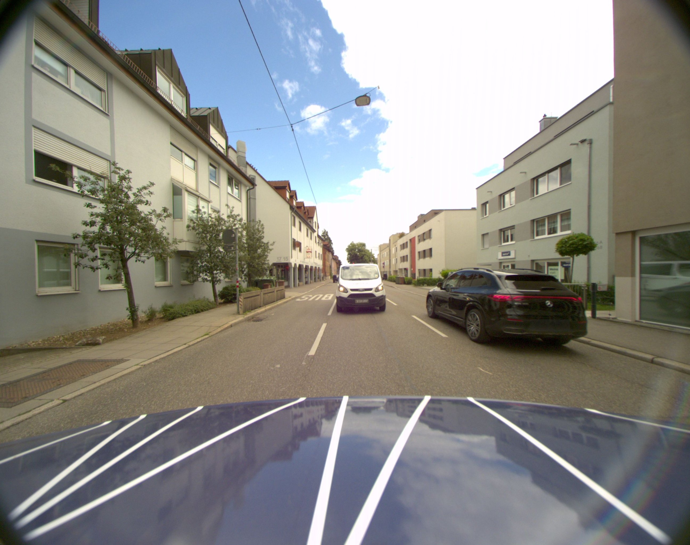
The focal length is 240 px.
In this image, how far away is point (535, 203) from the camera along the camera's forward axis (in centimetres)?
1574

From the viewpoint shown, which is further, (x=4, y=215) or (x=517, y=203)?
(x=517, y=203)

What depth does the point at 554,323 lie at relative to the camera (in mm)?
3583

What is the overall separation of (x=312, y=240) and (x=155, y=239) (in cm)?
3431

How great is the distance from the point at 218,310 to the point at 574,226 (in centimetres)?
1875

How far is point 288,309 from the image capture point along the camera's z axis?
39.6ft

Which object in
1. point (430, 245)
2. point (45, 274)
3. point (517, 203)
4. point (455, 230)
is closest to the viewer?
point (45, 274)

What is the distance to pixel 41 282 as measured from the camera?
6.49 metres

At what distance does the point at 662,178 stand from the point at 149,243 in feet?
44.5

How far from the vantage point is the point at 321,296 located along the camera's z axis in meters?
18.2

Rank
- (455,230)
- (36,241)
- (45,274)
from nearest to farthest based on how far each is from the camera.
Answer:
(36,241) < (45,274) < (455,230)

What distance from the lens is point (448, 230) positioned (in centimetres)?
3031

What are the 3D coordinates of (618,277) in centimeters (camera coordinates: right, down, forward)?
(793, 6, 706)

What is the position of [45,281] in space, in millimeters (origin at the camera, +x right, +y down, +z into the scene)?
(-8139, 163, 6566)

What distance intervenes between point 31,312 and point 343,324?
7954 millimetres

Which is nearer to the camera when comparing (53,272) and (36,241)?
(36,241)

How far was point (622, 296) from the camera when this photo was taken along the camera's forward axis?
274 inches

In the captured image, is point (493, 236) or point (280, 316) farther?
point (493, 236)

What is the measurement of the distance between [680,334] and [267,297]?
13507 millimetres

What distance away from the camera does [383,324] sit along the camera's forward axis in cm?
769

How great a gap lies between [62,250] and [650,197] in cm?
1570

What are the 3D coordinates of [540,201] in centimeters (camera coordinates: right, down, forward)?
(1228, -468, 1535)

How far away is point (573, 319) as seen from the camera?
356 centimetres
